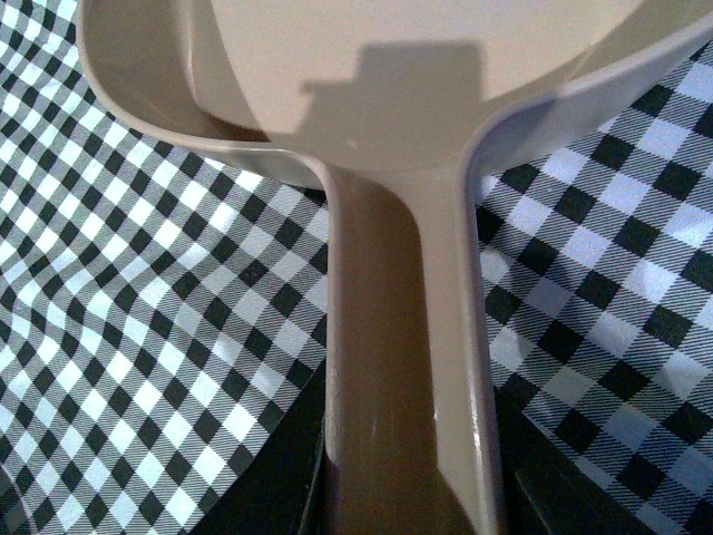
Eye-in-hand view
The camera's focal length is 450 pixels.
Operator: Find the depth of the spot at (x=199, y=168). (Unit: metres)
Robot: About 0.202 metres from the camera.
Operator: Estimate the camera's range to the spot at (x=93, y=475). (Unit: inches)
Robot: Roughly 7.5 inches from the viewpoint.
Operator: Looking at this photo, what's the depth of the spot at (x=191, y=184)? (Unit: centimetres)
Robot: Close to 20.2 centimetres.
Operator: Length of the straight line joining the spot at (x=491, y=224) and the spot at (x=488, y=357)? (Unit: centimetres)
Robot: Somewhere around 8.8 centimetres.
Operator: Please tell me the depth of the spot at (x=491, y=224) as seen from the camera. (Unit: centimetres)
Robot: Looks like 15.3 centimetres.
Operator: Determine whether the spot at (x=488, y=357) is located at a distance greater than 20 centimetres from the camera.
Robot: no
